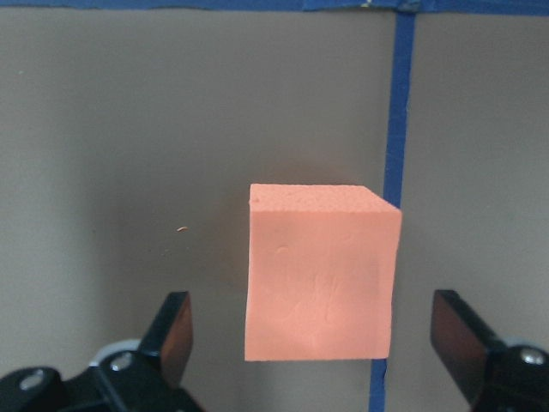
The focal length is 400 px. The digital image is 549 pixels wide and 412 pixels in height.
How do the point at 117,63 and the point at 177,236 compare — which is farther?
the point at 177,236

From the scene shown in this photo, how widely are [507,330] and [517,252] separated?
0.049m

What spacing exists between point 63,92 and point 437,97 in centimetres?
18.6

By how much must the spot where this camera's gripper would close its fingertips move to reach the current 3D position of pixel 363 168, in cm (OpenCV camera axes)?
(3.2, -5.8, 5.2)

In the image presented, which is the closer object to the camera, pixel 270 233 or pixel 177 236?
pixel 270 233

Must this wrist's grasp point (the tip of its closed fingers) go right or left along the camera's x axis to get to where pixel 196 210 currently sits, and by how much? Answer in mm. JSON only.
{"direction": "left", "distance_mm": 56}

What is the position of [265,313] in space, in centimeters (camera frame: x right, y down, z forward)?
(-0.6, 4.3, 15.8)

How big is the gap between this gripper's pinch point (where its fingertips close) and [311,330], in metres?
0.011

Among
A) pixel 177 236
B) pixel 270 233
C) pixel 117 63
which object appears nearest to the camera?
pixel 270 233

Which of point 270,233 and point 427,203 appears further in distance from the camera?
point 427,203

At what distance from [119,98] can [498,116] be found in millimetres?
194

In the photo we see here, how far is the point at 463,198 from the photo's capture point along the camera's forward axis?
0.719 ft

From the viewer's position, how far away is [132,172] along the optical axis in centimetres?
20.4

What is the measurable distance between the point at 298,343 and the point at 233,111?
114 millimetres

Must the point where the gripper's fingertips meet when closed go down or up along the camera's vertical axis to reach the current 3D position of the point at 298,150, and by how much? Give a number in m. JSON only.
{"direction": "up", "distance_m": 0.067}

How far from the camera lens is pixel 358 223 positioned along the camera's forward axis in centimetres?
15.4

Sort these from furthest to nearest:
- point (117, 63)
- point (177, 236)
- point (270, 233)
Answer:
1. point (177, 236)
2. point (117, 63)
3. point (270, 233)

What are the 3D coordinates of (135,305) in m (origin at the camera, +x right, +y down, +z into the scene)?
(-0.080, 0.055, 0.219)

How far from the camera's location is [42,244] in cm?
20.9

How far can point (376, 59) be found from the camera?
20.0 cm

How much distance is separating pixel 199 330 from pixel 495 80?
8.17 inches

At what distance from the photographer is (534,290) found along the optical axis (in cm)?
23.5

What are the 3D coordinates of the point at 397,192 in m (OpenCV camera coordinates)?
(0.062, -0.006, 0.216)

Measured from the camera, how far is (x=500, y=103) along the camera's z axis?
0.687 feet

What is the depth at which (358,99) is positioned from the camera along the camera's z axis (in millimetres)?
204

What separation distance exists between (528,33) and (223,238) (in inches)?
7.44

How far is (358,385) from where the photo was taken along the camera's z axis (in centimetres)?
24.0
